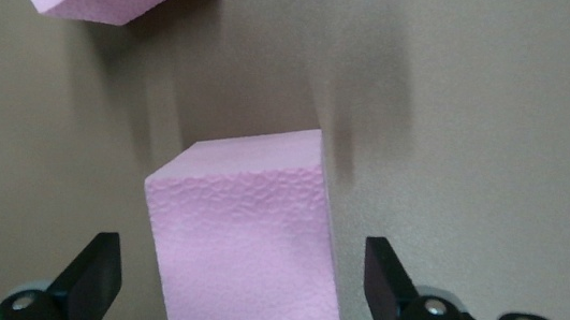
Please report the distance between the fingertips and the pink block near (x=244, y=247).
0.033 metres
